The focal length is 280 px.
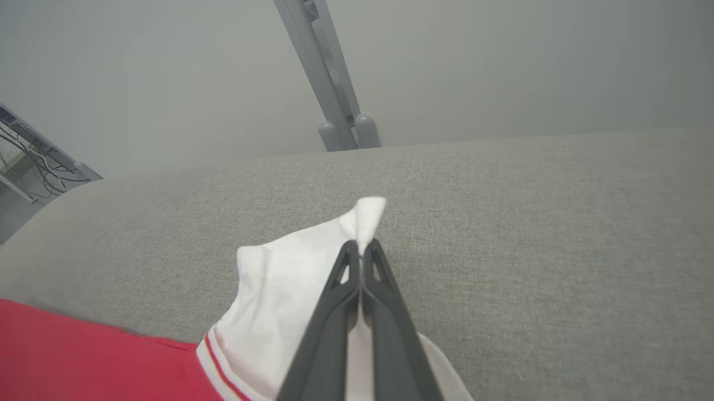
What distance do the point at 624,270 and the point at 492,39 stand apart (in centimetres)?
34.0

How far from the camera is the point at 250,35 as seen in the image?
435 mm

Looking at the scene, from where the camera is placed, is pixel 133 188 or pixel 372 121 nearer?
pixel 133 188

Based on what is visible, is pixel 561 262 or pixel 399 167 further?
pixel 399 167

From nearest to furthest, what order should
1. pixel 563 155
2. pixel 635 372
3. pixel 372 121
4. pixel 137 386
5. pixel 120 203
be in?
1. pixel 635 372
2. pixel 137 386
3. pixel 563 155
4. pixel 120 203
5. pixel 372 121

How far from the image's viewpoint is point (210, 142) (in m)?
0.682

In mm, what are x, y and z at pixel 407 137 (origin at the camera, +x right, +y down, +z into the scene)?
(102, -120, 536)

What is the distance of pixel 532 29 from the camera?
0.337 meters

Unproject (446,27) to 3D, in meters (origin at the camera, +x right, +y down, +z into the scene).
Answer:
(0.122, -0.232, 0.362)

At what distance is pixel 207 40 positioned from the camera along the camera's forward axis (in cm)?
45.9

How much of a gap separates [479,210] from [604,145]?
4.63 inches

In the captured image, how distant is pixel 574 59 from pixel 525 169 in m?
0.273

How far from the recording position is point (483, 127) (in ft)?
1.539

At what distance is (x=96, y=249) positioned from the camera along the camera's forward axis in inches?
10.96

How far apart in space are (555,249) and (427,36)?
34.3 centimetres

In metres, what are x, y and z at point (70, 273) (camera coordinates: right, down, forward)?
(-0.284, 0.075, 0.261)

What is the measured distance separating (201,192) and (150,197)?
0.282ft

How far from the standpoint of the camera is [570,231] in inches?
6.15

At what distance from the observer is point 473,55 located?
15.01 inches

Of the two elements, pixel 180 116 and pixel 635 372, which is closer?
pixel 635 372

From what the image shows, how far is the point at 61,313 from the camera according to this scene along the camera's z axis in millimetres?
224

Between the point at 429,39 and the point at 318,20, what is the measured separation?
0.166 meters

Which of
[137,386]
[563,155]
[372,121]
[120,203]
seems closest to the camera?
[137,386]
